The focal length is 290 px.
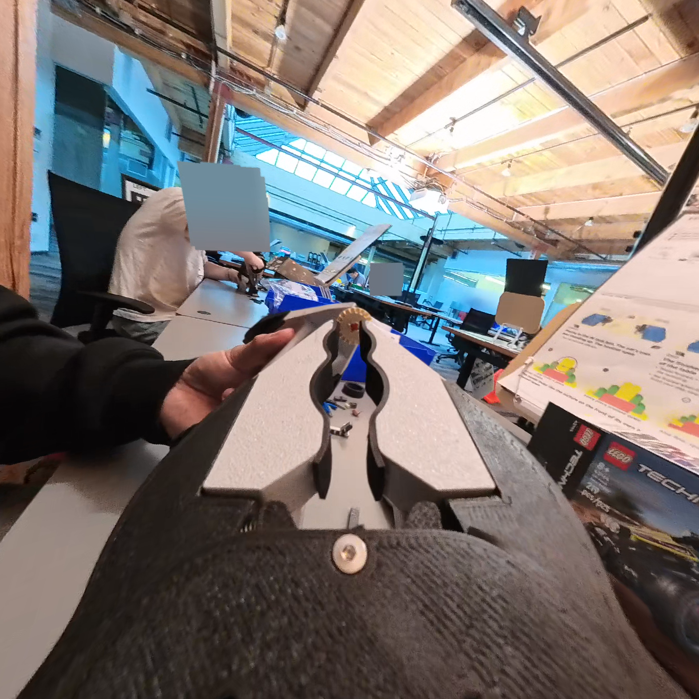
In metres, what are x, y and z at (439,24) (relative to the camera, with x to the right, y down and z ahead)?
(0.864, -3.114, 2.813)

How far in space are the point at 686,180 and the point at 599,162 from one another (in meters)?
5.002

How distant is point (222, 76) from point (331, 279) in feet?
14.483

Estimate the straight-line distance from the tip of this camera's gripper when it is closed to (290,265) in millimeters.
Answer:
1853

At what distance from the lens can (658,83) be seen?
8.638 ft

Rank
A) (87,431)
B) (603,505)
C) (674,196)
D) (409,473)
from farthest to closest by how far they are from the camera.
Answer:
(674,196) > (603,505) > (87,431) > (409,473)

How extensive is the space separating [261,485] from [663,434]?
0.471 m

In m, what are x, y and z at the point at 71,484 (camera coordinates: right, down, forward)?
(-0.214, 0.104, 0.226)

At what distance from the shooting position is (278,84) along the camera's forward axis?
13.742 feet

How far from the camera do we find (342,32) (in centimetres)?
304.5

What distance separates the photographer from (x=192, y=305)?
880 millimetres

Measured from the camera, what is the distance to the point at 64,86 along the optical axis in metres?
3.742

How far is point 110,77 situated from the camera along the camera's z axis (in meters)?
3.772

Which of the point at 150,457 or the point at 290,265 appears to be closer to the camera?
the point at 150,457

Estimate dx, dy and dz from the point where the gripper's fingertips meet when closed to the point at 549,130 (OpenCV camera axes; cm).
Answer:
(236.8, -257.7, 331.3)

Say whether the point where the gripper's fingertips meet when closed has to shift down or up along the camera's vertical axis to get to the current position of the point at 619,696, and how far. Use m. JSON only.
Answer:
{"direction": "down", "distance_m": 0.058}

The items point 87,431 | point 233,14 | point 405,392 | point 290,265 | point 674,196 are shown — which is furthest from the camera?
point 233,14

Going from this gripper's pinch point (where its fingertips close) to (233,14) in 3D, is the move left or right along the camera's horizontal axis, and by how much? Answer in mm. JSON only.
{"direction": "left", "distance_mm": 1331}

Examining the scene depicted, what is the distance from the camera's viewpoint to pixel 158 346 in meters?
0.519

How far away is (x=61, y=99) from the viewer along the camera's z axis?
148.25 inches

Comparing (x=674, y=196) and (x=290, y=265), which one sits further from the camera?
(x=290, y=265)

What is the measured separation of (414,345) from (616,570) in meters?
0.568

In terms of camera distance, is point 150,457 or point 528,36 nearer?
point 150,457

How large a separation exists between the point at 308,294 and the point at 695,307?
93.6 centimetres

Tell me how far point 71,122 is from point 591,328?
6059 mm

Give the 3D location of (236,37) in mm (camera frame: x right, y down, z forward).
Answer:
(-1413, -3903, 3667)

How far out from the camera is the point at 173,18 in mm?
3635
